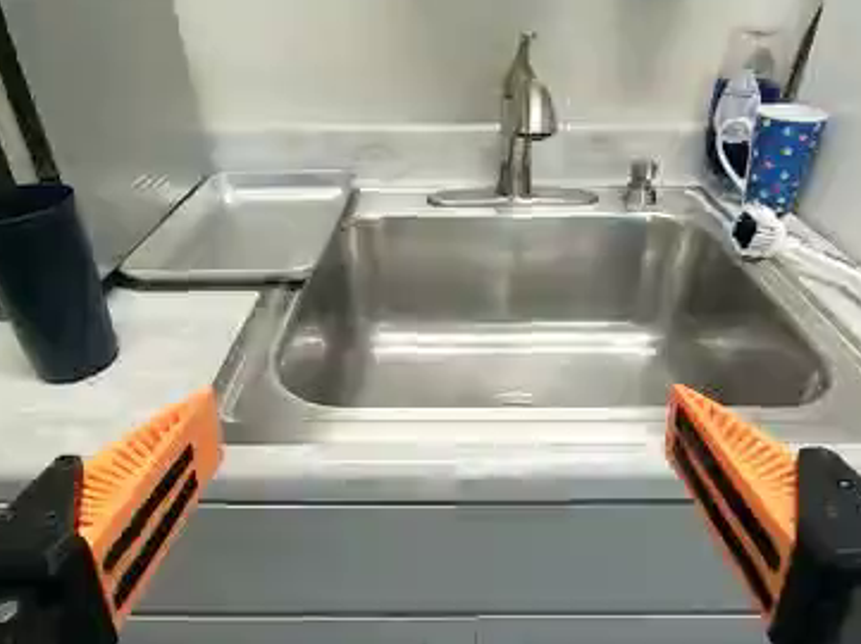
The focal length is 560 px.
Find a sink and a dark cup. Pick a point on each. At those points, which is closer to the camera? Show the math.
Sink: pixel (552, 325), depth ≈ 82.6 cm
Dark cup: pixel (41, 289), depth ≈ 44.6 cm
Depths: 44.6 < 82.6
Closer to the camera: dark cup
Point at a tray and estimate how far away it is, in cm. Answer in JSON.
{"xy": [242, 230], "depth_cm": 74.0}
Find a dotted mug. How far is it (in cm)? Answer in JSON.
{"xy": [783, 156], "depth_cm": 71.2}
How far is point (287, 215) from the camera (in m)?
0.775
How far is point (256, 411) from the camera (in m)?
0.468
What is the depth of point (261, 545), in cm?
45.4
